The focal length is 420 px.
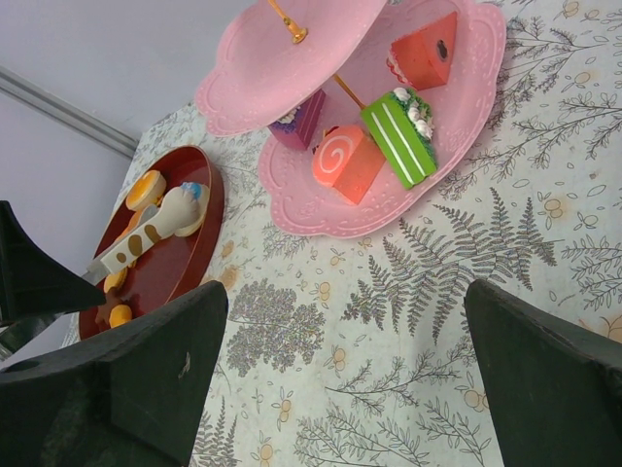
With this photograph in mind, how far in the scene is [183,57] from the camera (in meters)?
0.660

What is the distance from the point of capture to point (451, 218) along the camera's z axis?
290 mm

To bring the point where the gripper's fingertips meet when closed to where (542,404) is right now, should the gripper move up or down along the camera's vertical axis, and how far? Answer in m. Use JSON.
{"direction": "down", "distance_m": 0.018}

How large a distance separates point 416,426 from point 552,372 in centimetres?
18.8

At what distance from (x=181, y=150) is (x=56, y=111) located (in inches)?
13.42

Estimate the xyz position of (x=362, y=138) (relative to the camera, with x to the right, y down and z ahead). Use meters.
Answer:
(0.042, -0.075, 0.333)

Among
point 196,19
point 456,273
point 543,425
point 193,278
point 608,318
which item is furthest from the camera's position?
point 196,19

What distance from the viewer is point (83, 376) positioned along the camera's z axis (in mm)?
74

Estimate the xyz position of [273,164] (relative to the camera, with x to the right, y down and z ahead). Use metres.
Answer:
(-0.038, -0.072, 0.445)

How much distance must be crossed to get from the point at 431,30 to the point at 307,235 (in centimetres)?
20.2

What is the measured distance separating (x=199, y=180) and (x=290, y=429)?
374 millimetres

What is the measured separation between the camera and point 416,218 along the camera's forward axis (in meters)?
0.311

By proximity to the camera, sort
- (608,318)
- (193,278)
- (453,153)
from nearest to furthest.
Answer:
(608,318) → (453,153) → (193,278)

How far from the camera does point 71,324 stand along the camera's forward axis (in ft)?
2.386

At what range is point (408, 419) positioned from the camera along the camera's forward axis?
253 millimetres

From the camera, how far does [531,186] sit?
258 millimetres

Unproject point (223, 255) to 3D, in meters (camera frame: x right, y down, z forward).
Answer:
(-0.096, 0.024, 0.476)

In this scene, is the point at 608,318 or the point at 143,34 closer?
the point at 608,318

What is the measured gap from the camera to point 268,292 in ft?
1.297

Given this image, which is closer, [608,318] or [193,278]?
[608,318]

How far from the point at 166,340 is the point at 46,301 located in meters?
0.346

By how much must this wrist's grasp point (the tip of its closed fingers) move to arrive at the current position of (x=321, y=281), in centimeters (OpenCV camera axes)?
(-0.3, 2.0, 20.5)

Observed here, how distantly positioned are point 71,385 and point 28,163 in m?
0.835

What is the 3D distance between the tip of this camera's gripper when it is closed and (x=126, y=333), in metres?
0.073

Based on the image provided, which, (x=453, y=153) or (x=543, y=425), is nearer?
(x=543, y=425)

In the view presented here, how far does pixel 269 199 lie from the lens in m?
0.458

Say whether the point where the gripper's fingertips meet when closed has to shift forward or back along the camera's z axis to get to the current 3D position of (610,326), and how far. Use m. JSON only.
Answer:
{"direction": "forward", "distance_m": 0.050}
